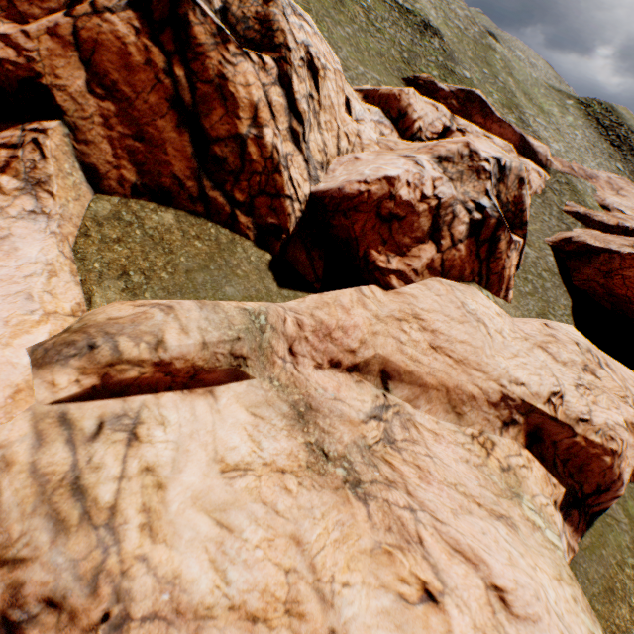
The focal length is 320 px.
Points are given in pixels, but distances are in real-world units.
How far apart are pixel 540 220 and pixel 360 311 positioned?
84.3ft

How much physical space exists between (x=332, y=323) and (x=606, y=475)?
41.9 feet

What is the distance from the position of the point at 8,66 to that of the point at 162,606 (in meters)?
18.1

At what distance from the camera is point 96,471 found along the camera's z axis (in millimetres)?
7449

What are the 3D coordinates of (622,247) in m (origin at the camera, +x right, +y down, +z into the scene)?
(23.56, -5.38, 24.44)

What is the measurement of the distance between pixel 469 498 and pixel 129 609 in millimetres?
8911

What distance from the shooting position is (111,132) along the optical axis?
1309cm

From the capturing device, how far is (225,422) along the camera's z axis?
388 inches

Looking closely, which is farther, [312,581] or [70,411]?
[70,411]

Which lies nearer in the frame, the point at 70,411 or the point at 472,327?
the point at 70,411

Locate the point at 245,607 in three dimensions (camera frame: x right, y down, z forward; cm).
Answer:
(-148, 598, 652)

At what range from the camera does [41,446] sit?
23.9ft

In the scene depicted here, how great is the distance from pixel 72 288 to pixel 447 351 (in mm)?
14616

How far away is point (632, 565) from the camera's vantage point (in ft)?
47.2

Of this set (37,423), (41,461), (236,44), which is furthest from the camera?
(236,44)

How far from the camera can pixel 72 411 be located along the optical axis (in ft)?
26.7

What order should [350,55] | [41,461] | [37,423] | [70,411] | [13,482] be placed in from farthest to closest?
[350,55] > [70,411] > [37,423] > [41,461] > [13,482]

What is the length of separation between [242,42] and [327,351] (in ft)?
49.5

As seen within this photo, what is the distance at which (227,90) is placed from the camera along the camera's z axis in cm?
1380

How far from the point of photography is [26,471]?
6.84 meters

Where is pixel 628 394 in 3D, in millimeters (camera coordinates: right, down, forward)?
(15940, 3979, 16219)

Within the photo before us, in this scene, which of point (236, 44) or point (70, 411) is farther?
point (236, 44)

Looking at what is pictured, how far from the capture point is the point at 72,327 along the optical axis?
950 cm
